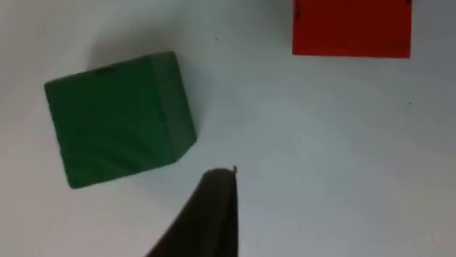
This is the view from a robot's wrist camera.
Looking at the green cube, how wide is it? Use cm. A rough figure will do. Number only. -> 6
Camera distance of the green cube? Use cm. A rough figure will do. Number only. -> 25
